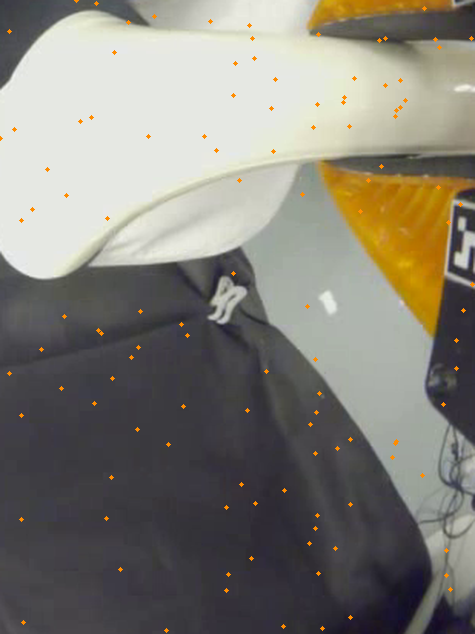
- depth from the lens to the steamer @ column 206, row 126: 0.13 m
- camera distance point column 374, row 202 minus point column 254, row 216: -0.27 m
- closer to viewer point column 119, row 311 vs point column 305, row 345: point column 119, row 311
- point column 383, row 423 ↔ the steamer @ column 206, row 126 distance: 1.42 m
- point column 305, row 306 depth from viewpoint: 1.42 m
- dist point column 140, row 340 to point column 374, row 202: 1.19 m
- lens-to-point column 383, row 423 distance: 1.40 m
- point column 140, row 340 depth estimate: 1.27 m
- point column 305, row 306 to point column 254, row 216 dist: 1.05 m
